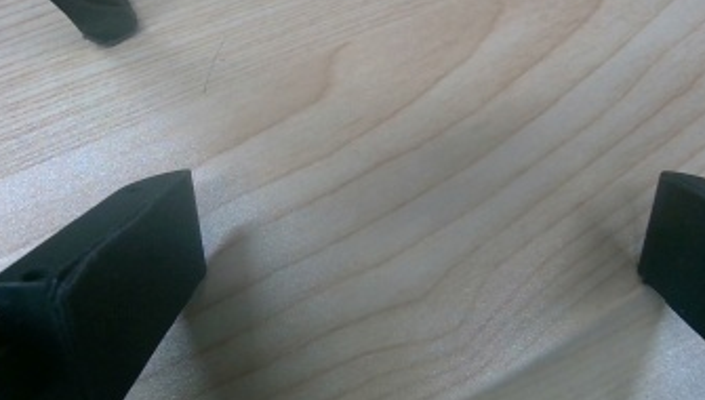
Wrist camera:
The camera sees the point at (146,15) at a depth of 16 centimeters.
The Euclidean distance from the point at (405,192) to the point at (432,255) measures 2 centimeters.
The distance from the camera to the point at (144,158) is 15 centimeters.
